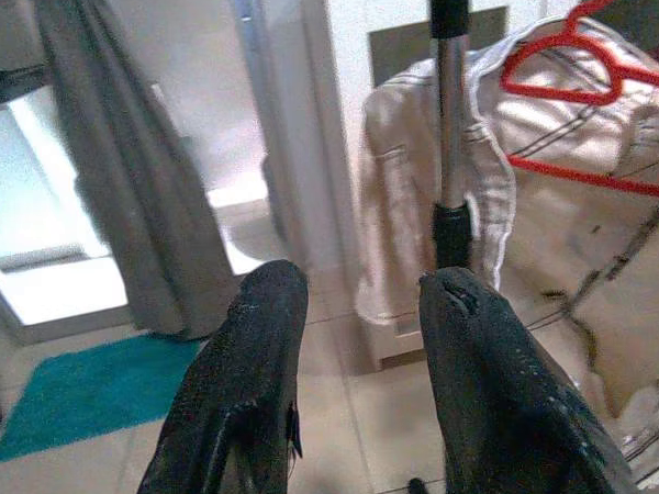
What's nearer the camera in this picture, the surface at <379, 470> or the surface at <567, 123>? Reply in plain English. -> The surface at <567, 123> is the nearer one.
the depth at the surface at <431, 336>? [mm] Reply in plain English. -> 93 millimetres or so.
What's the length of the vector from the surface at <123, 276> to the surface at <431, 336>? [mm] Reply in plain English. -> Just about 1195 millimetres.
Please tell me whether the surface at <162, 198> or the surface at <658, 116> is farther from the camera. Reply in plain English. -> Farther: the surface at <162, 198>
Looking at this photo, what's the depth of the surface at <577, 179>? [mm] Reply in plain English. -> About 314 millimetres from the camera.
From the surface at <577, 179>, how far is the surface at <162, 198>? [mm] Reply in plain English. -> Best guess: 942 millimetres.
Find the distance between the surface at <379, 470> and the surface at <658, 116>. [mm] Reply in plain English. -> Roughly 860 millimetres.
